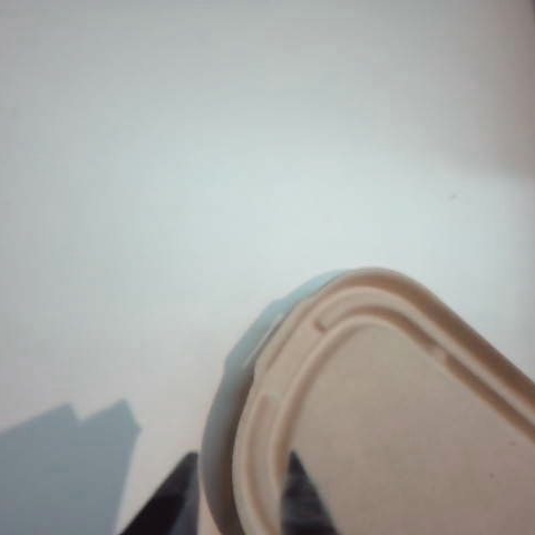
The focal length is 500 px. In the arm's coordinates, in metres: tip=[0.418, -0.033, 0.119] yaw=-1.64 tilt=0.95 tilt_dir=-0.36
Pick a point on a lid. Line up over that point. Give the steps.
Lid: pixel (420, 435)
Spot straight below the gripper: (166, 471)
Offset right in the image ≈ 0.097 m
Offset up in the image ≈ 0.016 m
Image right, in the arm's axes = (cos(yaw), sin(yaw)) = (cos(-1.64), sin(-1.64)) = (-0.069, -0.998)
Image up, in the arm's axes = (-sin(yaw), cos(yaw)) = (0.998, -0.069)
Move = offset right * image right + offset up * image up = 0.097 * (-0.069, -0.998) + 0.016 * (0.998, -0.069) = (0.009, -0.098) m
New position = tip + move = (0.418, -0.033) + (0.009, -0.098) = (0.427, -0.131) m
Distance to move = sqrt(0.009^2 + (-0.098)^2) = 0.098 m
Lined up before moving (within 0.02 m)? 0.098 >= 0.02, so no
